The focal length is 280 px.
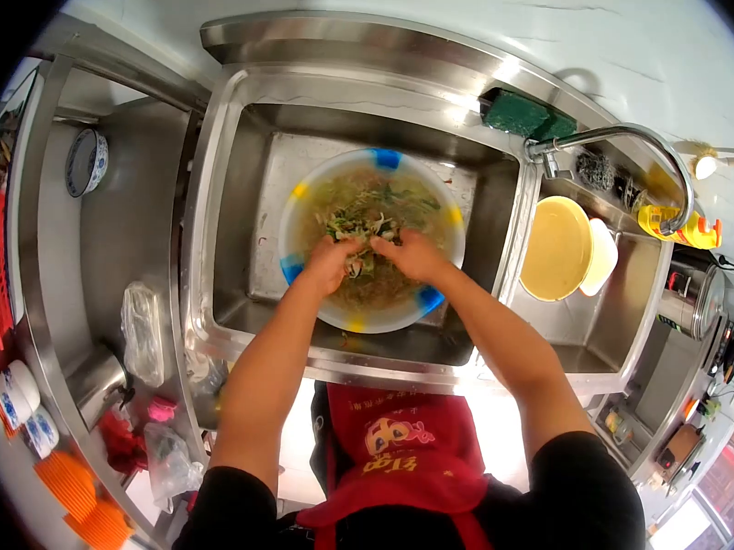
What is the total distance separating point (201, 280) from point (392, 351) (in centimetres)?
42.7

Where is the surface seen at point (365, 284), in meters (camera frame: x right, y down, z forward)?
(-0.004, 0.021, 0.599)

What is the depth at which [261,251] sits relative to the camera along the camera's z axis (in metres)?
0.639

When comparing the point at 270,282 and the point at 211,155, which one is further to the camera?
the point at 270,282

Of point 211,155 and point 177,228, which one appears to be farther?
point 177,228

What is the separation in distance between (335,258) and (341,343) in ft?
0.597

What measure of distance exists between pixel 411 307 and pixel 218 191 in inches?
17.71

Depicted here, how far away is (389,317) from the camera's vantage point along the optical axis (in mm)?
595

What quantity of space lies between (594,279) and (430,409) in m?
0.602

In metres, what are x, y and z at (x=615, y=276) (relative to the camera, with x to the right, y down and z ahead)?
(0.780, -0.008, 0.631)

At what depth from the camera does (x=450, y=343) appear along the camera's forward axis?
0.598m

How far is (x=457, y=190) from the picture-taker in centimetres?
61.1

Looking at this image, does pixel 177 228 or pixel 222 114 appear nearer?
pixel 222 114

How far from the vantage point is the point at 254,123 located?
1.489ft

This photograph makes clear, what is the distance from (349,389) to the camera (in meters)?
0.602

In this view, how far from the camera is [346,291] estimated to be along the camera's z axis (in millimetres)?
603

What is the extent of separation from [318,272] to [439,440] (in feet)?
1.278

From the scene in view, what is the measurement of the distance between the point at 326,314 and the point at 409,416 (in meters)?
0.275

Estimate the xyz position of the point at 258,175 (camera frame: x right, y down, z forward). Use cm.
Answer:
(-24.4, -22.2, 57.0)

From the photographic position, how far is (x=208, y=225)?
17.12 inches

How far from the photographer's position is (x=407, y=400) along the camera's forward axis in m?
0.583
